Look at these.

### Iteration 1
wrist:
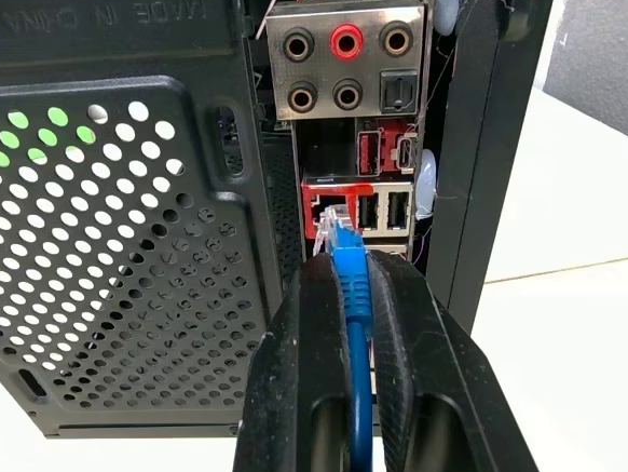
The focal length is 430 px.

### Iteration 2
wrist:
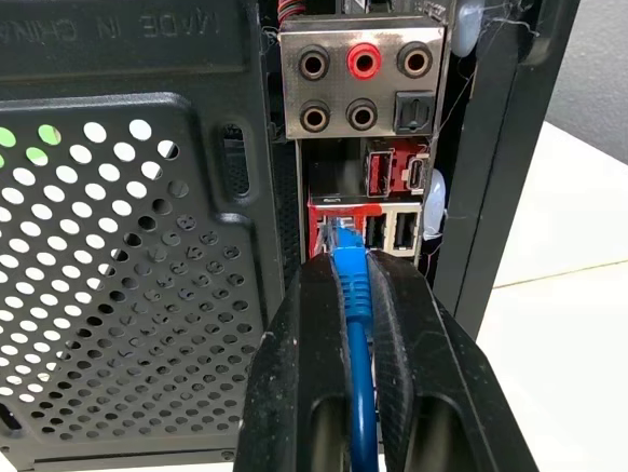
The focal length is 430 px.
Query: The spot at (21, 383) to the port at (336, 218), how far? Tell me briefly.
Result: Around 13.3 cm.
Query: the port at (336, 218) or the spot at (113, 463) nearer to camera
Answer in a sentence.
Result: That would be the port at (336, 218).
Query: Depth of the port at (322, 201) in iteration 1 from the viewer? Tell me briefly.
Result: Depth: 13.5 cm.
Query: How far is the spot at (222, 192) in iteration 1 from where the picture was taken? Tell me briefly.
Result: Looks like 12.9 cm.
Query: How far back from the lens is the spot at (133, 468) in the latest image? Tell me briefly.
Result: About 19.7 cm from the camera.
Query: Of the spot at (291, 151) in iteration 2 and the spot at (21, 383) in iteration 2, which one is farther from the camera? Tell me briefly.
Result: the spot at (21, 383) in iteration 2
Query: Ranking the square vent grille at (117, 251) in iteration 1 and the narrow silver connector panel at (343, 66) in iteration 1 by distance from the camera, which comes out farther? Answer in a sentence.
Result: It's the square vent grille.
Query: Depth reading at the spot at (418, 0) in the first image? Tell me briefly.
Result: Somewhere near 10.5 cm.
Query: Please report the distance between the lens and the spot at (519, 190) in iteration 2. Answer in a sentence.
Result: It's about 12.6 cm away.
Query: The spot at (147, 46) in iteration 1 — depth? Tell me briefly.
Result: 10.2 cm.
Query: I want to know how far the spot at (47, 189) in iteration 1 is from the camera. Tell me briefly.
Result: Roughly 12.4 cm from the viewpoint.
